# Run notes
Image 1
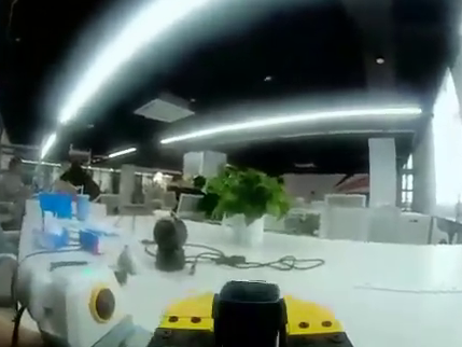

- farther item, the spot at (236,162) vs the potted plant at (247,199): The spot at (236,162).
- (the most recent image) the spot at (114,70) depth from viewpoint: 2.7 m.
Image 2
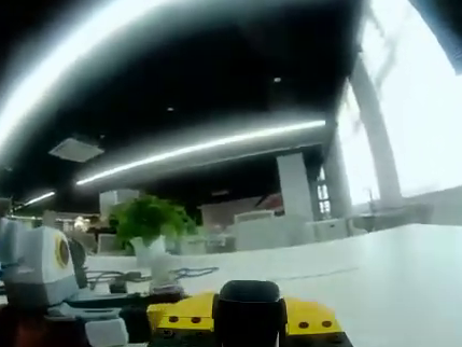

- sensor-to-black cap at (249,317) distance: 0.1 m.
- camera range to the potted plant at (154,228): 0.9 m.
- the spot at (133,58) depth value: 2.1 m.
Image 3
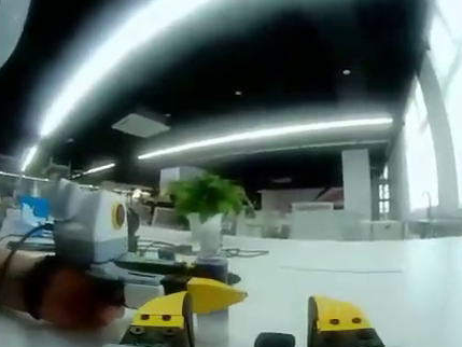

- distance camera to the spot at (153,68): 2.6 m.
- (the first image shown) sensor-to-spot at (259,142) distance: 5.0 m.
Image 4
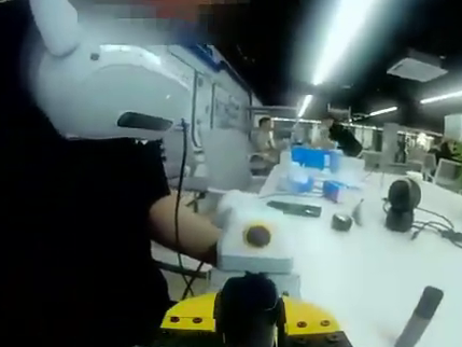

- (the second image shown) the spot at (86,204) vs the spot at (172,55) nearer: The spot at (172,55).
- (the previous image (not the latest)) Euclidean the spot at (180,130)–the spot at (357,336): 4.4 m.
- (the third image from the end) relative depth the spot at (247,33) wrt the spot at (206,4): 0.4 m.
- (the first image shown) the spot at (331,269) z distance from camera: 0.6 m.
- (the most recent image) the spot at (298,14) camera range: 2.3 m.
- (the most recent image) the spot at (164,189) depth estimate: 0.4 m.
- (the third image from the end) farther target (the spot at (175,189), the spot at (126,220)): The spot at (175,189).
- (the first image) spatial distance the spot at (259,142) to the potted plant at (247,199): 4.2 m.
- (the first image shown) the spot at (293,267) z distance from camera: 0.6 m.
